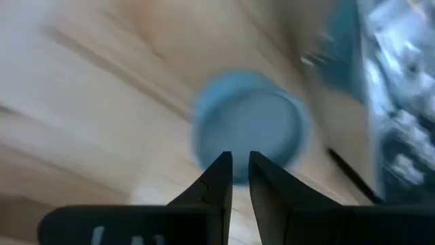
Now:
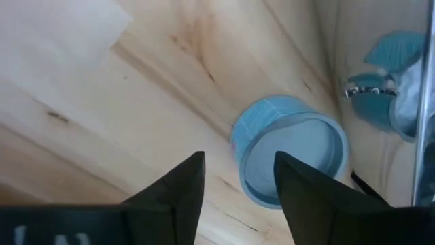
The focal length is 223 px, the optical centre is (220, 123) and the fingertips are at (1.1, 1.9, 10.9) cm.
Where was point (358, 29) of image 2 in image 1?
out of view
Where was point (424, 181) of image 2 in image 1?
[383, 149]
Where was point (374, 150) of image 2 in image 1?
[348, 121]
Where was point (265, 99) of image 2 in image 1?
[220, 76]
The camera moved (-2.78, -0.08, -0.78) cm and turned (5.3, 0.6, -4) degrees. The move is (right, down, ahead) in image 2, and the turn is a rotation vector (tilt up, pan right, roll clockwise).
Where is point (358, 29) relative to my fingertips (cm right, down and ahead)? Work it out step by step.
Same point in image 1: out of view, so can't triangulate
Depth by eye ≈ 9.6 cm
Right of the camera = (x - centre x) · depth / focal length = (358 - 220) · 9.6 / 223 = 5.9 cm
Down from the camera = (y - centre y) · depth / focal length = (29 - 123) · 9.6 / 223 = -4.0 cm
Offset = (right, down, depth) - fingertips = (5.9, -4.0, 9.6) - (1.1, 1.9, 10.9) = (4.8, -5.9, -1.3) cm
Is that point where the fingertips would close? no
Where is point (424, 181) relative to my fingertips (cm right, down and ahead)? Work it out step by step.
Same point in image 1: (383, 149)
Lens distortion: small
Corrected for the turn = (383, 149) rotated by (-5.3, -0.6, 4) degrees = (379, 181)
Parallax in x = 379 - 424 = -45 px
Pixels from centre = 379 - 220 = 159 px
Depth = (focal length · move right - pixels from centre · move ahead) / parallax = (223 · (-2.78) - 159 · (-0.78)) / (-45) = (-619.94 - (-124.02)) / (-45) = -495.92 / (-45) = 11.0 cm
Right of the camera = (x - centre x) · depth / focal length = (424 - 220) · 11.0 / 223 = 10.1 cm
Down from the camera = (y - centre y) · depth / focal length = (181 - 123) · 11.0 / 223 = 2.9 cm
Offset = (right, down, depth) - fingertips = (10.1, 2.9, 11.0) - (1.1, 1.9, 10.9) = (9.0, 1.0, 0.1) cm
Is that point where the fingertips would close? no
